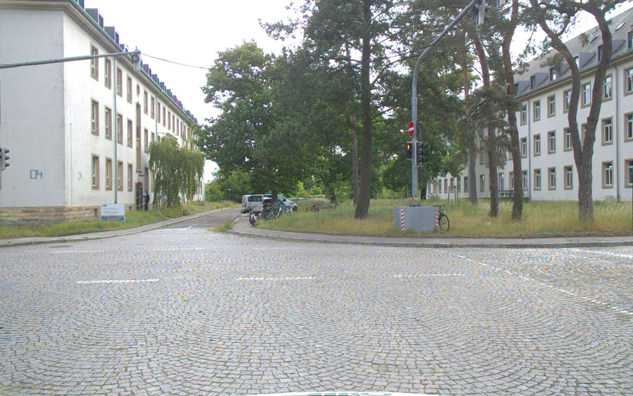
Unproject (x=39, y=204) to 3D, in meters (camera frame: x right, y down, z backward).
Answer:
(-15.87, 0.51, -29.89)

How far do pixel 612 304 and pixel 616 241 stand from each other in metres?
11.2

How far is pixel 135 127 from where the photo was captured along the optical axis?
45995 mm

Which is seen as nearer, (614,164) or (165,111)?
(614,164)

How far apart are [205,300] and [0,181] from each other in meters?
27.0

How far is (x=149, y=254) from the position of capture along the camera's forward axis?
14.5 metres

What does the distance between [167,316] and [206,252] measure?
794 centimetres

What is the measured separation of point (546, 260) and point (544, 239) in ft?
20.3

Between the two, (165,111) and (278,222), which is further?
(165,111)

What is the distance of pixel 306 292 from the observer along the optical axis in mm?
8716

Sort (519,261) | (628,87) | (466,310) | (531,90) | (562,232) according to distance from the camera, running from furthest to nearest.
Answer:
(531,90) → (628,87) → (562,232) → (519,261) → (466,310)

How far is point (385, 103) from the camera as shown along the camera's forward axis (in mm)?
26163

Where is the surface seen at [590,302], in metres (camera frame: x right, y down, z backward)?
(3.90, 1.50, -7.74)

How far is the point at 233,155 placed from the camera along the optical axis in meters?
39.1

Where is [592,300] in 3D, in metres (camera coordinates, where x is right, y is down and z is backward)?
(4.03, 1.50, -7.92)

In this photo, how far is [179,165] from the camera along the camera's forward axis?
50072 millimetres

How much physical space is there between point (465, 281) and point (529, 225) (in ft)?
38.9

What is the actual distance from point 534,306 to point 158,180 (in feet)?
149

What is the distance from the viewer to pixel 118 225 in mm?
28612

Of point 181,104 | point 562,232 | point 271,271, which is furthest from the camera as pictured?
point 181,104

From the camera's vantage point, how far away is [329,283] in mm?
9528

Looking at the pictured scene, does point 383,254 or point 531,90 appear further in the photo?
point 531,90

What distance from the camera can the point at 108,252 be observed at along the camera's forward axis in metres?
15.3
